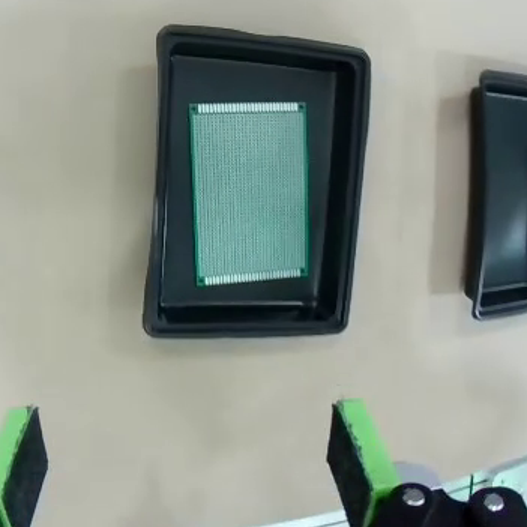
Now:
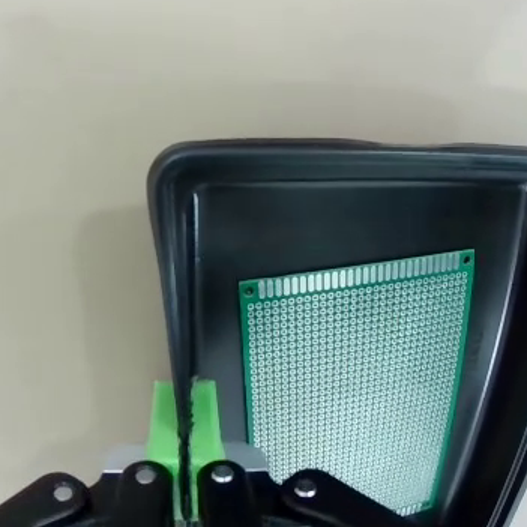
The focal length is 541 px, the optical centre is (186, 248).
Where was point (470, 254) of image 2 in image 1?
[303, 104]
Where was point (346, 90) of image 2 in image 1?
[232, 23]
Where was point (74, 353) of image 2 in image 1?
[103, 137]
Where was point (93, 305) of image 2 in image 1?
[115, 112]
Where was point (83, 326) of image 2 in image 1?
[109, 122]
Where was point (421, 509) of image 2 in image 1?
[300, 274]
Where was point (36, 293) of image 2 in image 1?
[89, 104]
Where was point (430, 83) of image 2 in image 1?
[272, 22]
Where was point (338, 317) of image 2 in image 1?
[231, 125]
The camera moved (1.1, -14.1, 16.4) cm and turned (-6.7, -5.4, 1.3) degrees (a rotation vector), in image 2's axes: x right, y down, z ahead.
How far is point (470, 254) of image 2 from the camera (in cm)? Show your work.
Match in image 1: (303, 104)
Lens distortion: too large to triangulate
Estimated depth ≈ 15.9 cm
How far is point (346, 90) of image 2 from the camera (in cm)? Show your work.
Match in image 1: (232, 23)
Lens distortion: too large to triangulate
Estimated depth ≈ 14.4 cm
